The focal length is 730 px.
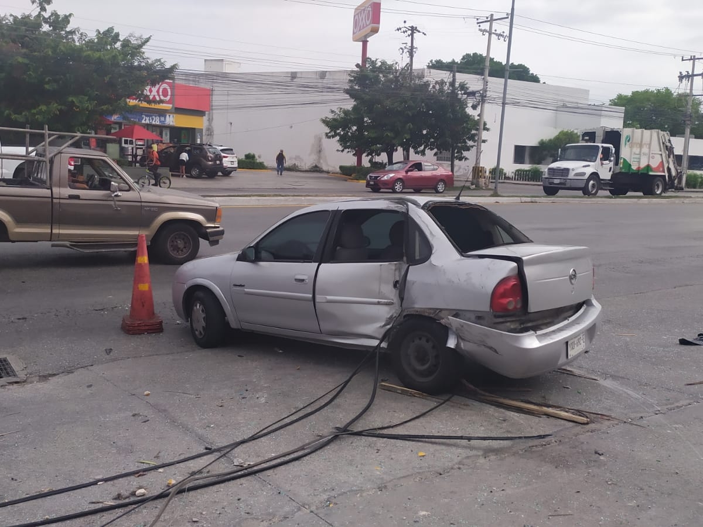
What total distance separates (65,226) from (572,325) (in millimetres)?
7758

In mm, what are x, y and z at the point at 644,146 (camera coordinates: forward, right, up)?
(39301, 15351, 6145)

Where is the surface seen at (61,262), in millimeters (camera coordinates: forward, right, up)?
(11483, -4667, 23)

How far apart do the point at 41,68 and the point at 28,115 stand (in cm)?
203

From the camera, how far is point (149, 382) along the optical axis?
5979mm

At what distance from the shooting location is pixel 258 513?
3.82m

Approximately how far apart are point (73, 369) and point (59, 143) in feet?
24.2

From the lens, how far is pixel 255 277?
6.67m

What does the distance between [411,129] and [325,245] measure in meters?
40.9

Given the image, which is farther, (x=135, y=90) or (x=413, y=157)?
(x=413, y=157)

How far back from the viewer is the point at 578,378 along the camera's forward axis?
6.39 meters

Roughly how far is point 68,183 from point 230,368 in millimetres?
5717

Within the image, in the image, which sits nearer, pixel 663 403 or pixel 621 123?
pixel 663 403

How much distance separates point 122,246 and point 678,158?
213 feet

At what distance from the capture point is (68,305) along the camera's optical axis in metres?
8.69

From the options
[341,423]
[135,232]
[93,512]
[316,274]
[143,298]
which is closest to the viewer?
[93,512]

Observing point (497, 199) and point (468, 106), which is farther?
point (468, 106)

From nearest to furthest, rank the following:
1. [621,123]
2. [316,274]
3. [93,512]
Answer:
1. [93,512]
2. [316,274]
3. [621,123]

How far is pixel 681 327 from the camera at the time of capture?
345 inches

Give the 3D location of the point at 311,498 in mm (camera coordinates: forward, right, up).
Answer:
(4009, -222, -1292)

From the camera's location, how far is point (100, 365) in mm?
6492

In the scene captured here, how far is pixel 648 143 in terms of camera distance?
39.5 metres

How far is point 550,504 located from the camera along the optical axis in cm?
400
